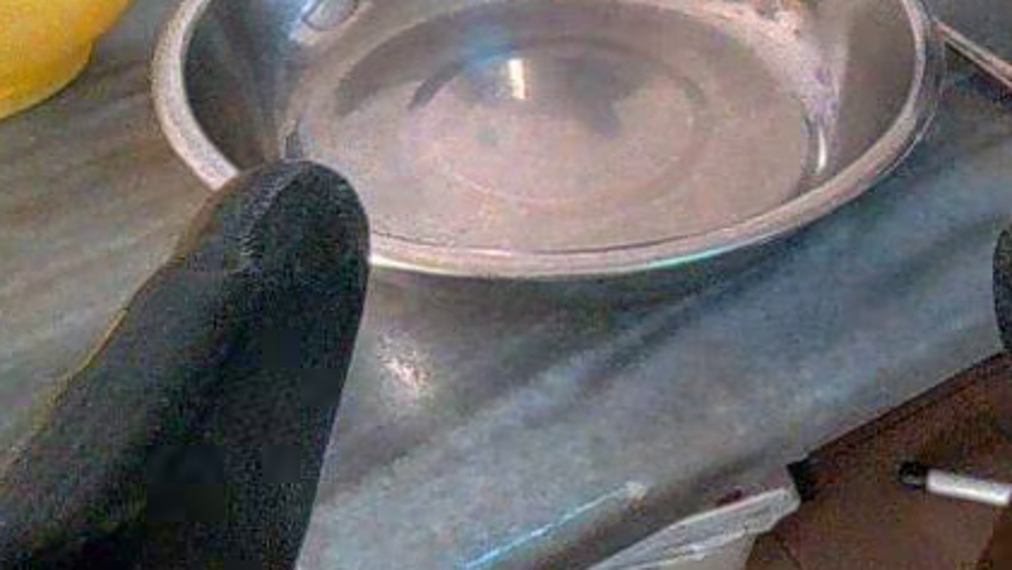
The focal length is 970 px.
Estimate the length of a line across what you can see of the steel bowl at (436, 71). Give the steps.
Real span ≈ 15.1 cm
Endpoints: (154, 65), (935, 83)
Span in pixels = √((935 - 154)² + (83 - 65)²) = 781 px
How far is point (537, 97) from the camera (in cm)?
23.1
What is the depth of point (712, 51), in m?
0.243
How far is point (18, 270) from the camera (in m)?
0.183
